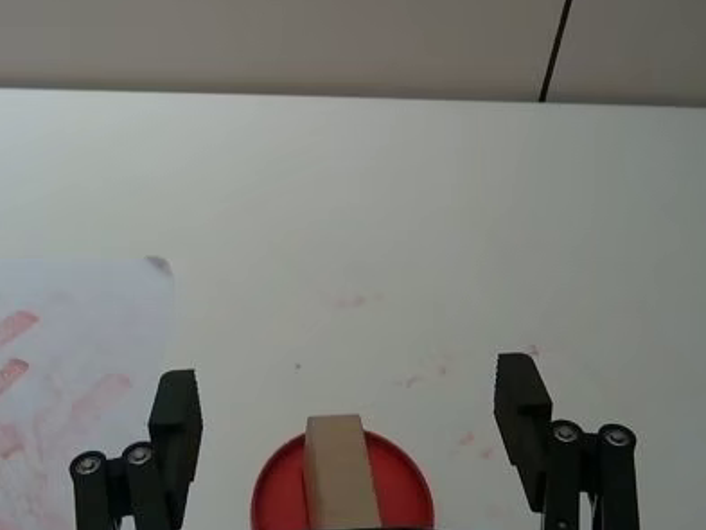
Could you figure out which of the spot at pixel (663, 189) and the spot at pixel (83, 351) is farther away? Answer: spot at pixel (663, 189)
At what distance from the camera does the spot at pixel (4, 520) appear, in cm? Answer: 24.5
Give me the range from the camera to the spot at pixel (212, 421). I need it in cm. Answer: 28.2
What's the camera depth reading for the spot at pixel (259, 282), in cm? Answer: 34.0
